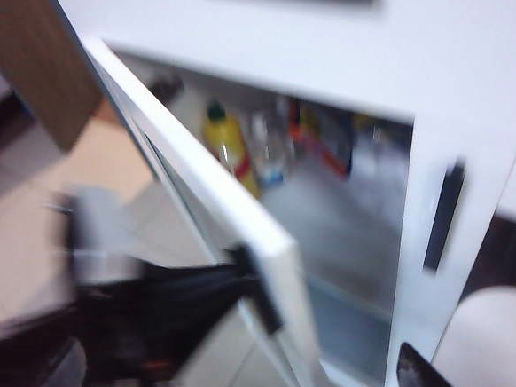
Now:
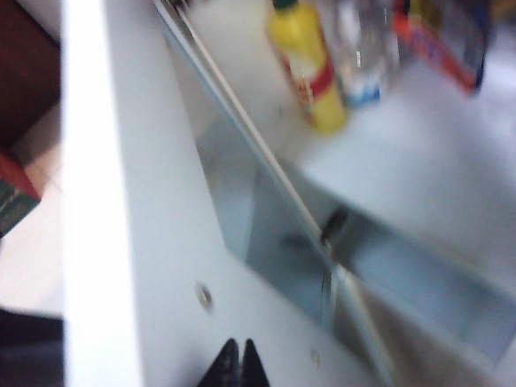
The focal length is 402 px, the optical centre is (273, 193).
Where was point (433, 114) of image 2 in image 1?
[321, 191]
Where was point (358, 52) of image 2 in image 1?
[267, 149]
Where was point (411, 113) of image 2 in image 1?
[306, 190]
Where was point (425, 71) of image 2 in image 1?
[313, 161]
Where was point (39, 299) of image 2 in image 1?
out of view
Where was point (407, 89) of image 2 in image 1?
[301, 174]
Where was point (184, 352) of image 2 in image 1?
moved
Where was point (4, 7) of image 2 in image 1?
out of view
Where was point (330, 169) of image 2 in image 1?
hidden
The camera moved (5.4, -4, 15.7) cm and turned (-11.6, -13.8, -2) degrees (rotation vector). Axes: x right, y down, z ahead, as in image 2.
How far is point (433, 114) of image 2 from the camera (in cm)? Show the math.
Match in image 1: (321, 191)
Lens distortion: small
With the camera's turn undone = (321, 191) rotated by (11.6, 13.8, 2) degrees = (428, 109)
Disparity in x = 428 - 433 = -5 px, too small to triangulate
Depth by eye ≈ 54.9 cm
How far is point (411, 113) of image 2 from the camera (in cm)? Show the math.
Match in image 1: (306, 190)
Lens distortion: small
With the camera's turn undone = (306, 190) rotated by (11.6, 13.8, 2) degrees = (411, 108)
Disparity in y = 108 - 113 = -5 px, too small to triangulate
Depth by eye ≈ 56.3 cm
